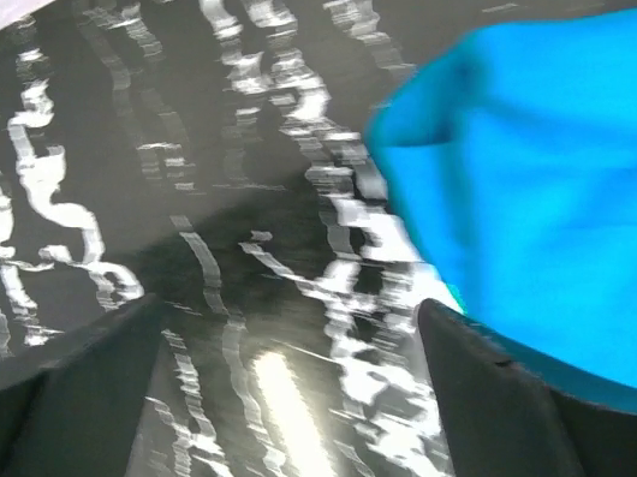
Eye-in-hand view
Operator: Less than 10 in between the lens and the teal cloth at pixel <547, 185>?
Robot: yes
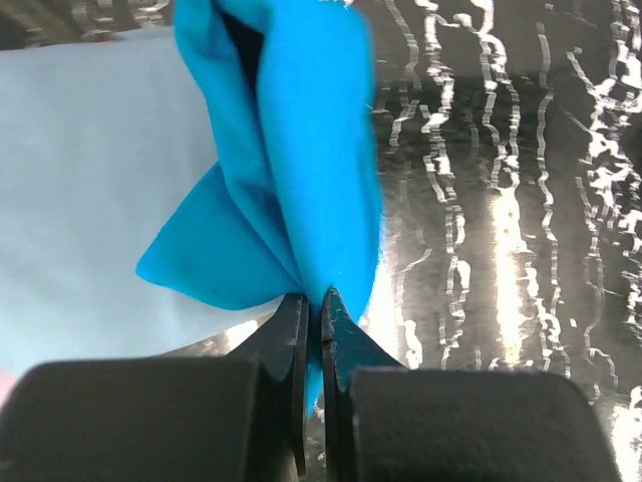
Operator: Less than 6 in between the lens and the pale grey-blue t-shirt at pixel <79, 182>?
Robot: no
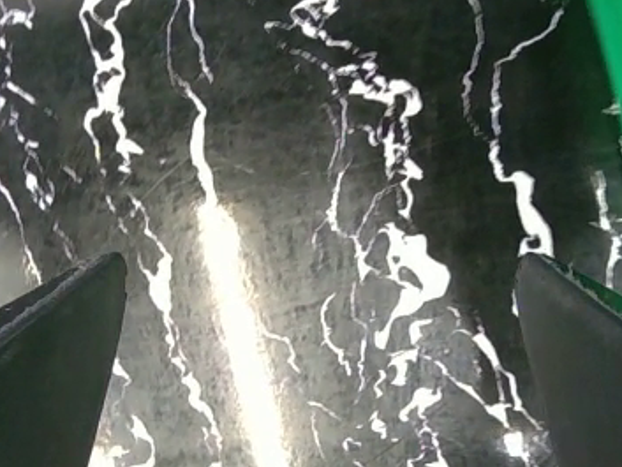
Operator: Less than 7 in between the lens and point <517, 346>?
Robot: no
